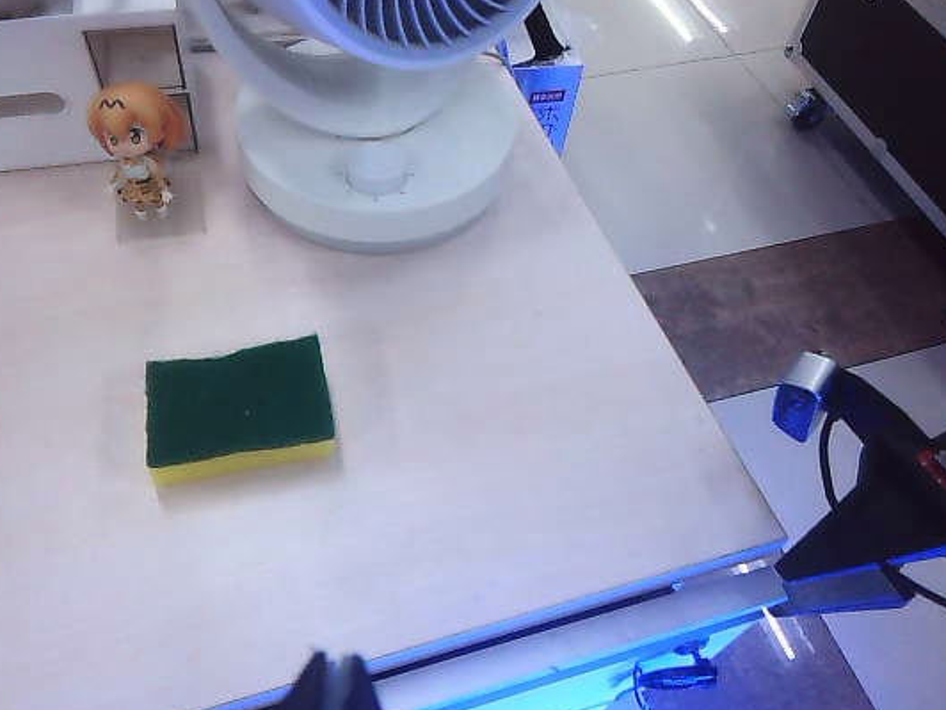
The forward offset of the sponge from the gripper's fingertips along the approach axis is 316mm.
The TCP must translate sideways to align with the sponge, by 87mm left.
